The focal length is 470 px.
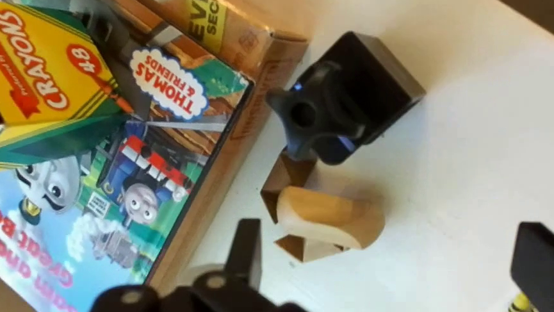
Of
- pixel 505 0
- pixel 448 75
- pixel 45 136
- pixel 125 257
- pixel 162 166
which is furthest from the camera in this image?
pixel 505 0

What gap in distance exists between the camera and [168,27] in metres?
0.28

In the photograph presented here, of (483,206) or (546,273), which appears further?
(483,206)

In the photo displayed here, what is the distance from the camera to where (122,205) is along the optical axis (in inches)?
12.50

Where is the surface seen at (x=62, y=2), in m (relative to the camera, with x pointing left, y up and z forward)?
(0.134, 0.096, 0.308)

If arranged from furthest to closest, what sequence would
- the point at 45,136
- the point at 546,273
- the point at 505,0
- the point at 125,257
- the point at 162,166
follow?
the point at 505,0
the point at 125,257
the point at 162,166
the point at 45,136
the point at 546,273

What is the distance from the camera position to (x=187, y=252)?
362 mm

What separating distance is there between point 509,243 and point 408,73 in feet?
0.40

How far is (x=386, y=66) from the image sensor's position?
22.9 centimetres

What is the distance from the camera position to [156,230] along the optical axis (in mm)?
310

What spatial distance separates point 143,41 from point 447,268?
0.24m

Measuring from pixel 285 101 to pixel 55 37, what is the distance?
15.9cm

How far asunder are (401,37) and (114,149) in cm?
19.4

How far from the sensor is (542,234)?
0.14 m

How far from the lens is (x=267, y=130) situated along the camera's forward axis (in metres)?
0.33

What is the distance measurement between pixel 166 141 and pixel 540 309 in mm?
222

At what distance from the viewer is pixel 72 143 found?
29.1 centimetres

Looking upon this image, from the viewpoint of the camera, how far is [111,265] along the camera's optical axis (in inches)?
13.07

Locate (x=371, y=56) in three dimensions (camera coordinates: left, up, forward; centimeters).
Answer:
(-4.5, 4.7, 22.5)

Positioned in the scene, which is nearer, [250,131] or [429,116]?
[429,116]

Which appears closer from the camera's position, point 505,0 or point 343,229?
point 343,229

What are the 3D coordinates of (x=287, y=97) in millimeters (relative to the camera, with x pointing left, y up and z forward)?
(-5, 24, 195)

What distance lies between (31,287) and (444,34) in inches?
13.84
